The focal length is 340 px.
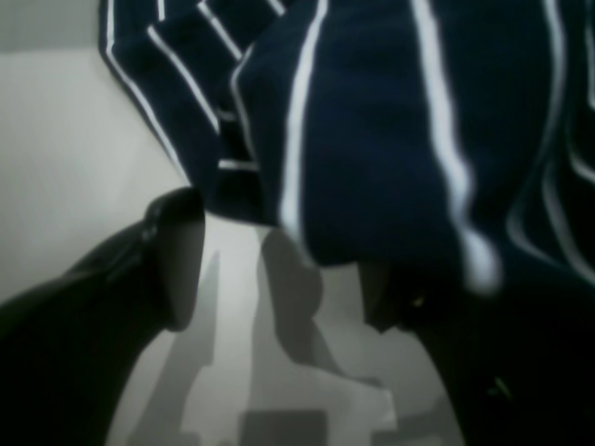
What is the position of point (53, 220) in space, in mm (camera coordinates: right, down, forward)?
(-115, -1, 155)

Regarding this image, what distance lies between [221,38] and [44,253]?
5.25 inches

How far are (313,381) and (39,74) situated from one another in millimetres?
211

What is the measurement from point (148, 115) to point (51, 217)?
0.07 meters

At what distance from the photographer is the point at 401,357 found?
0.400 feet

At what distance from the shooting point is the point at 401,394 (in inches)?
4.68

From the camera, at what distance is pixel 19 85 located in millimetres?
180

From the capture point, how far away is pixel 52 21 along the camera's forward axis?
0.615 feet

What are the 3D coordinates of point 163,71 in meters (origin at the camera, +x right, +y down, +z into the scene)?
(-0.066, -0.075, 0.164)

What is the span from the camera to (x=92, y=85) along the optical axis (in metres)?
0.17

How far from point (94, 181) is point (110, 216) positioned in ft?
0.07

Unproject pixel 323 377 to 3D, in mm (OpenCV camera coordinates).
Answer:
(10, 58, 125)

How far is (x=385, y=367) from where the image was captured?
12.2 centimetres

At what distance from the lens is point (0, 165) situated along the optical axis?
16.9 centimetres

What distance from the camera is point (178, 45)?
166 mm

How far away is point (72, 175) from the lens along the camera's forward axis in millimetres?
158

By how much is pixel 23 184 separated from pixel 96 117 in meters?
0.05

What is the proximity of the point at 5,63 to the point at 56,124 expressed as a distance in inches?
2.52
